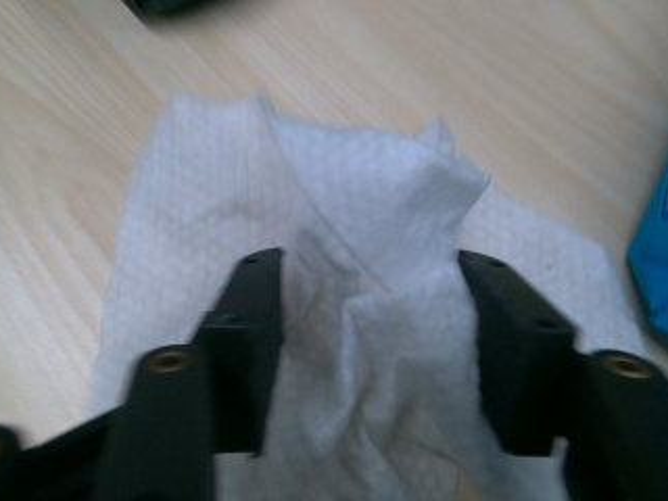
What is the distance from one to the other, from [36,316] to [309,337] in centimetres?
6.9

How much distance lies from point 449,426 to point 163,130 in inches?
4.25

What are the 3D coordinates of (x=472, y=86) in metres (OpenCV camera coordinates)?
(0.045, -0.054, 0.149)

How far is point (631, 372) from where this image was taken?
0.212ft

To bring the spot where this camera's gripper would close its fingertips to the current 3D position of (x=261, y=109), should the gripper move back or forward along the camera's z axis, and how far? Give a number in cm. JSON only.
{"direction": "forward", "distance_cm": 2.2}

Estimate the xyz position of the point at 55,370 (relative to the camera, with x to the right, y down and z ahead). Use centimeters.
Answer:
(-6.5, 2.8, 10.3)

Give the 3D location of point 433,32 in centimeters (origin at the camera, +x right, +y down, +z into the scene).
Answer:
(3.4, -7.5, 15.7)

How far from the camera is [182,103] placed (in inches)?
5.28

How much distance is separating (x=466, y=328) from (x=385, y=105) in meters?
0.082

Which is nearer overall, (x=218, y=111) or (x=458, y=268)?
(x=458, y=268)

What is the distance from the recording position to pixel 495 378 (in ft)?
0.262

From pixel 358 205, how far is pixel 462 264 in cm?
2.5

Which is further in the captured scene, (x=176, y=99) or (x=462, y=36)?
(x=462, y=36)

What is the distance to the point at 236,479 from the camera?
0.081 m

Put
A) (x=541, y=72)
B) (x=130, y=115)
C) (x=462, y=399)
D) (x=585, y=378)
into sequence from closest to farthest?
(x=585, y=378), (x=462, y=399), (x=130, y=115), (x=541, y=72)

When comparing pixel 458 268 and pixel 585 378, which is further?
pixel 458 268

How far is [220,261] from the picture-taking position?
0.098m

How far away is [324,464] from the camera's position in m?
0.084

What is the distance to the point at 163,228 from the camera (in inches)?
3.93

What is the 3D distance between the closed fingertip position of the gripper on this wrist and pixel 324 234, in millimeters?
22

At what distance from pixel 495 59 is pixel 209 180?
0.108m

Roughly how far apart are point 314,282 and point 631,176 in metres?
0.111

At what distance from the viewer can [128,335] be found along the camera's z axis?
0.093 metres

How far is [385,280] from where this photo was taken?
0.304 feet

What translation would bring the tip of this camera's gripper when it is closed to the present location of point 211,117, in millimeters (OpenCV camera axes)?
(-42, -48, 21)

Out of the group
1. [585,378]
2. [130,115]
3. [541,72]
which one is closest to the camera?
[585,378]

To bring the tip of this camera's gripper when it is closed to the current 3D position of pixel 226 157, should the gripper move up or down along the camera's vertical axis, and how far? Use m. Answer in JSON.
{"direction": "up", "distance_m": 0.032}
